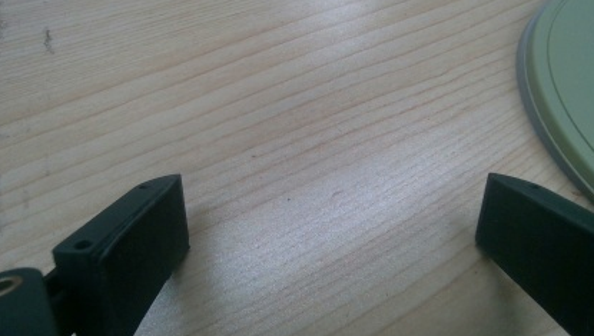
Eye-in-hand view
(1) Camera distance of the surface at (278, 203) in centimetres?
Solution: 10.4
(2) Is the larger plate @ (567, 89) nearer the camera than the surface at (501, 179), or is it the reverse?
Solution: surface at (501, 179)
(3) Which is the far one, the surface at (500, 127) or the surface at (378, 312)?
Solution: surface at (500, 127)
